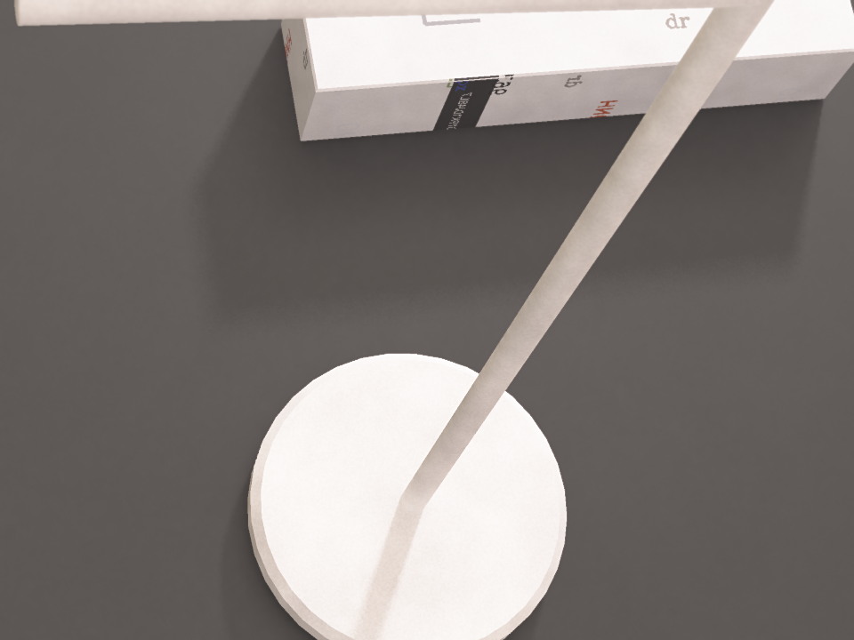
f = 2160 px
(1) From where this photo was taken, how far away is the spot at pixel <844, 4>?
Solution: 745 millimeters
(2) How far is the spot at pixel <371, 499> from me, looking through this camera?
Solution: 678 millimeters
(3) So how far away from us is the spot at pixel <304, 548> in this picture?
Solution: 668 millimeters
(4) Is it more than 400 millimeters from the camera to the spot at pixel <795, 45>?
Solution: yes
